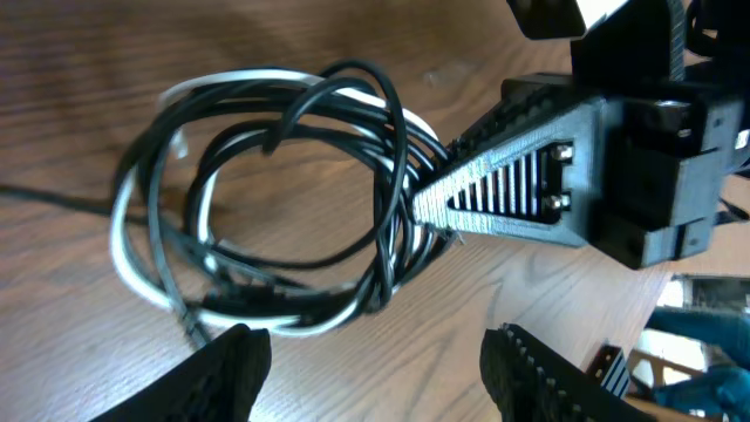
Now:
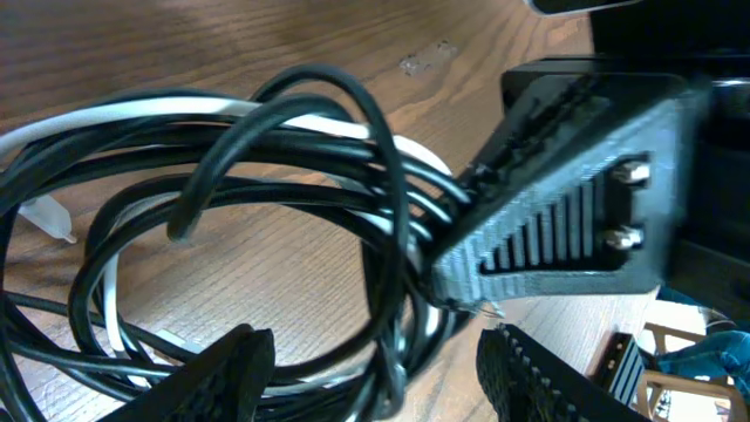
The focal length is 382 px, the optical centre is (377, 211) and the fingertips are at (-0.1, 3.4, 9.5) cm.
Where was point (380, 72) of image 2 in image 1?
[407, 80]
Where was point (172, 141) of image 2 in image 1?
[269, 96]
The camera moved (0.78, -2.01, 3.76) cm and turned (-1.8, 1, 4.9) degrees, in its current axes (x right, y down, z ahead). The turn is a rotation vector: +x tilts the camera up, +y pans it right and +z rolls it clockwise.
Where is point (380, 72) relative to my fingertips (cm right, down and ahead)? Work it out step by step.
Same point in image 1: (407, 80)
Lens distortion: small
With the camera's turn undone = (407, 80) rotated by (1.8, -1, -4.9) degrees = (389, 65)
Parallax in x = 389 - 380 = 9 px, too small to triangulate
Estimated depth ≈ 30.4 cm
Right of the camera = (x - centre x) · depth / focal length = (380 - 377) · 30.4 / 382 = 0.2 cm
Down from the camera = (y - centre y) · depth / focal length = (72 - 211) · 30.4 / 382 = -11.1 cm
From the fingertips = (right, down, depth) - fingertips = (0.2, -11.1, 30.4) - (-0.1, 3.4, 9.5) = (0.3, -14.5, 20.9) cm
Would closing now pinch that exact spot? no
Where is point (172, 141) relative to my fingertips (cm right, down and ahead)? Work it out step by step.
Same point in image 1: (269, 96)
Lens distortion: small
With the camera's turn undone = (269, 96) rotated by (1.8, -1, -4.9) degrees = (251, 92)
Parallax in x = 251 - 172 = 79 px
Pixels from centre = 251 - 377 = -126 px
Depth = (focal length · move right - pixels from centre · move ahead) / parallax = (382 · 0.78 - (-126) · 3.76) / 79 = (297.96 - (-473.76)) / 79 = 771.72 / 79 = 9.8 cm
Right of the camera = (x - centre x) · depth / focal length = (172 - 377) · 9.8 / 382 = -5.3 cm
Down from the camera = (y - centre y) · depth / focal length = (141 - 211) · 9.8 / 382 = -1.8 cm
From the fingertips = (right, down, depth) - fingertips = (-5.3, -1.8, 9.8) - (-0.1, 3.4, 9.5) = (-5.2, -5.2, 0.3) cm
Would closing now pinch that exact spot? no
